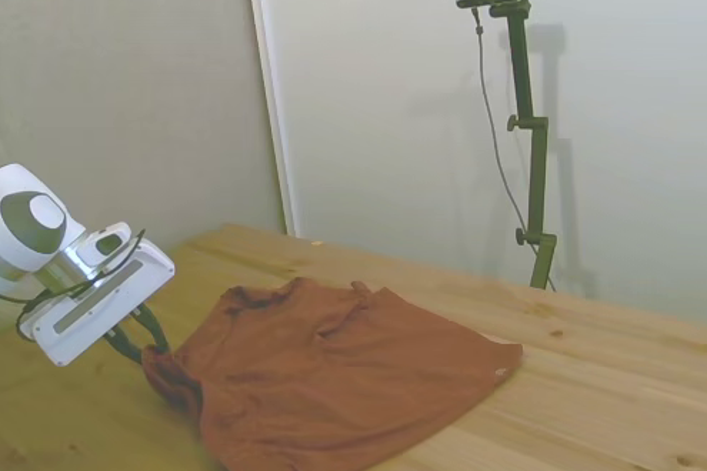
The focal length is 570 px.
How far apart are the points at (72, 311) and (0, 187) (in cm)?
19.4
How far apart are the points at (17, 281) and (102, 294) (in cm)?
13.0
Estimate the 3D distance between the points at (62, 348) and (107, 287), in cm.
9.8
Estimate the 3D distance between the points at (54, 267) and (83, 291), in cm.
5.1
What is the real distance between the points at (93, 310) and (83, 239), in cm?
9.9
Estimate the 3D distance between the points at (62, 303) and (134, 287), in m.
0.094
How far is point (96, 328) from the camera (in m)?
0.767
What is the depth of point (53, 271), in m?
0.727
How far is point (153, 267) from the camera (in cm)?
78.4
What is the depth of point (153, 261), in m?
0.783
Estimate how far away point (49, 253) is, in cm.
66.1
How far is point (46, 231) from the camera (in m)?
0.654
